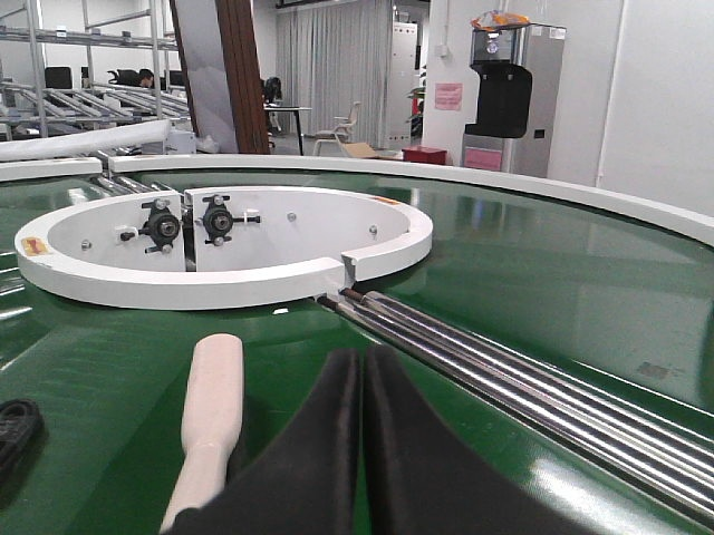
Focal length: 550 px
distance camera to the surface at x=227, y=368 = 40.6 cm
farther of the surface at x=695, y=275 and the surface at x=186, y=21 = the surface at x=186, y=21
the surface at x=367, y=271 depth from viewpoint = 72.8 cm
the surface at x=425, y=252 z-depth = 83.5 cm
